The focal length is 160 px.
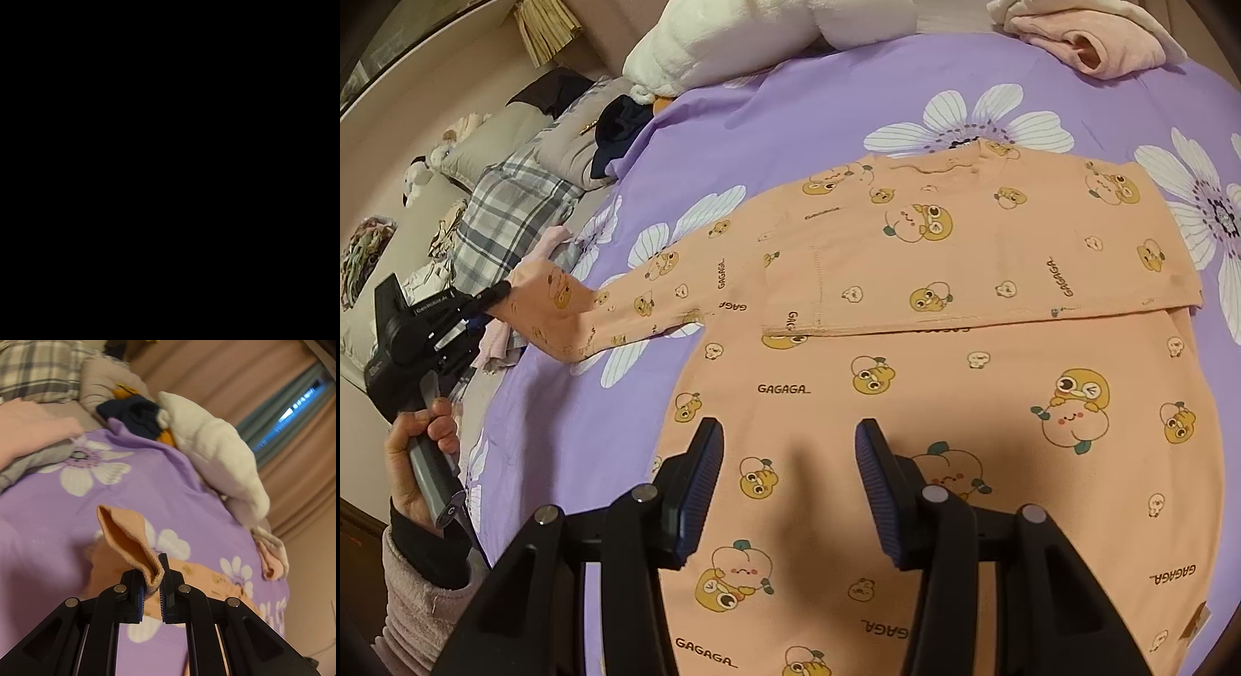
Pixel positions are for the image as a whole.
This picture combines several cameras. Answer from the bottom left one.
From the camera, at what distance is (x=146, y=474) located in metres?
0.39

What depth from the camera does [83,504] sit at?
24.9 centimetres

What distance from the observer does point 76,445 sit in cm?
32.4

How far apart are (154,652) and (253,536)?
74.4 cm

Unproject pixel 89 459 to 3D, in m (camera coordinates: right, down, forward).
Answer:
(-0.177, -0.114, 0.323)

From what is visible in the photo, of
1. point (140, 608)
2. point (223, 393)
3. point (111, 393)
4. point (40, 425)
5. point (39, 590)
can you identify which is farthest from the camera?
point (223, 393)

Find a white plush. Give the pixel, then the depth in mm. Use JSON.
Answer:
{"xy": [218, 451], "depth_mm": 443}

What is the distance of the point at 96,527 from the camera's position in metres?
0.24

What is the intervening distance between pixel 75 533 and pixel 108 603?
18.5 centimetres

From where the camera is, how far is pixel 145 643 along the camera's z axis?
165 mm

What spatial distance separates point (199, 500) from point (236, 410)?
3.289 feet

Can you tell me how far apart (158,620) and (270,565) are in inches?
23.72

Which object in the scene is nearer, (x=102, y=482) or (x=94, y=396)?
(x=102, y=482)

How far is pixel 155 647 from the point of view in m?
0.17

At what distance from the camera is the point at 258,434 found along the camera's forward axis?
1.03 m

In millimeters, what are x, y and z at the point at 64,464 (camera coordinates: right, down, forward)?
(-206, -91, 264)

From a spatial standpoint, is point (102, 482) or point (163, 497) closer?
point (102, 482)

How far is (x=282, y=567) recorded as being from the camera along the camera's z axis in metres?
0.59
